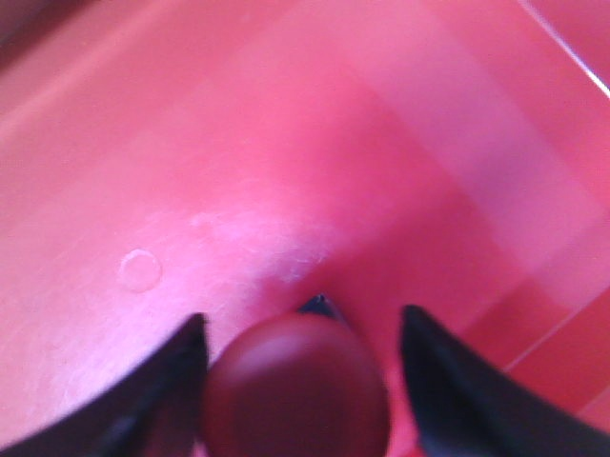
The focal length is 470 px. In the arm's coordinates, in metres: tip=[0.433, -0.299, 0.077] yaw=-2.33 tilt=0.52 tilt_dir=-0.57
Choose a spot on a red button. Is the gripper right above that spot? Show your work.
Red button: at (294, 390)
Spot straight below the gripper: (313, 346)
Error right in the image ≈ 0.000 m
Error up in the image ≈ -0.006 m
Image right, in the arm's axes = (cos(yaw), sin(yaw)) = (cos(-2.33), sin(-2.33)) = (-0.688, -0.725)
Image up, in the arm's axes = (-sin(yaw), cos(yaw)) = (0.725, -0.688)
Move = error right × image right + error up × image up = 0.000 × (-0.688, -0.725) + (-0.006) × (0.725, -0.688) = (-0.004, 0.004) m
New position = tip + move = (0.433, -0.299) + (-0.004, 0.004) = (0.429, -0.295) m
Distance to move = √((-0.004)² + 0.004²) = 0.006 m
Lined up (within 0.02 m)? 0.006 < 0.02, so yes
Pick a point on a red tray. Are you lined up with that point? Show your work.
Red tray: at (287, 144)
Spot straight below the gripper: (313, 346)
Error right in the image ≈ -0.013 m
Error up in the image ≈ 0.068 m
Image right, in the arm's axes = (cos(yaw), sin(yaw)) = (cos(-2.33), sin(-2.33)) = (-0.688, -0.725)
Image up, in the arm's axes = (-sin(yaw), cos(yaw)) = (0.725, -0.688)
Move = error right × image right + error up × image up = -0.013 × (-0.688, -0.725) + 0.068 × (0.725, -0.688) = (0.058, -0.037) m
New position = tip + move = (0.433, -0.299) + (0.058, -0.037) = (0.491, -0.336) m
Distance to move = √(0.058² + (-0.037)²) = 0.069 m
Lined up (within 0.02 m)? 0.069 ≥ 0.02, so no
